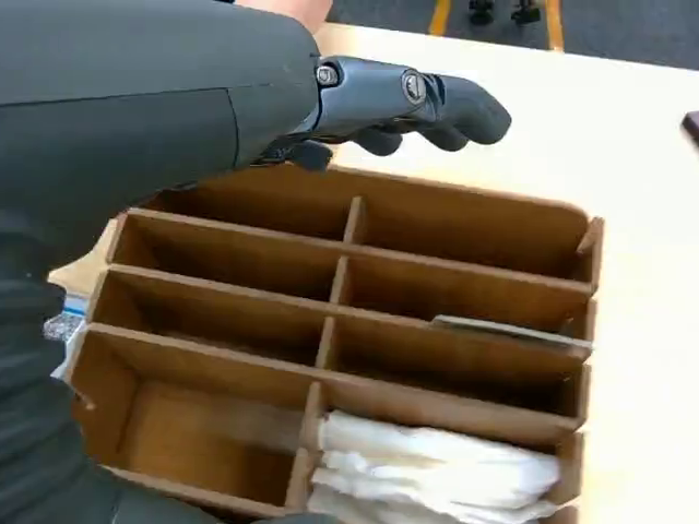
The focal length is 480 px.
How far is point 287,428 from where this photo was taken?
0.257 meters

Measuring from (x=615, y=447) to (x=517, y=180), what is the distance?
0.215 m

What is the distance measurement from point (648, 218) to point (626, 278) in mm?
68

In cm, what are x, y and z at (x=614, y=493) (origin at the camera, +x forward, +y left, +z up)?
(23.7, -13.8, -12.1)

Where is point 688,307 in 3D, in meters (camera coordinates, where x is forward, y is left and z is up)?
(0.305, -0.228, -0.031)

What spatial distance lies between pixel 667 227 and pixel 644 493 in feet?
0.675

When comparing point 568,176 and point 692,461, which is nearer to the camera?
point 692,461

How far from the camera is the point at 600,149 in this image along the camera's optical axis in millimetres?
404

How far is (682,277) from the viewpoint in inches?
12.59

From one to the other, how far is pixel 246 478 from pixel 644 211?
1.120 feet

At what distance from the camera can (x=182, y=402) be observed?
270 mm

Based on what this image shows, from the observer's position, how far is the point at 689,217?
1.160 ft

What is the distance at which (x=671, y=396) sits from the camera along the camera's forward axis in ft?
0.878

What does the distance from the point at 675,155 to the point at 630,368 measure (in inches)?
8.92

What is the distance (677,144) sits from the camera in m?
0.405

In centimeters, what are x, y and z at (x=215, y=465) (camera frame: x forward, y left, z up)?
(24.9, 6.9, -10.5)

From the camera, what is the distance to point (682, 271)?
323mm

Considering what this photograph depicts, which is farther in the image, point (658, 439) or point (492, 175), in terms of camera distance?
point (492, 175)

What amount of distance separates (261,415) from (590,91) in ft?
1.392

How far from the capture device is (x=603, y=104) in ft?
1.445

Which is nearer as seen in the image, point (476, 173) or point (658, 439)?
point (658, 439)
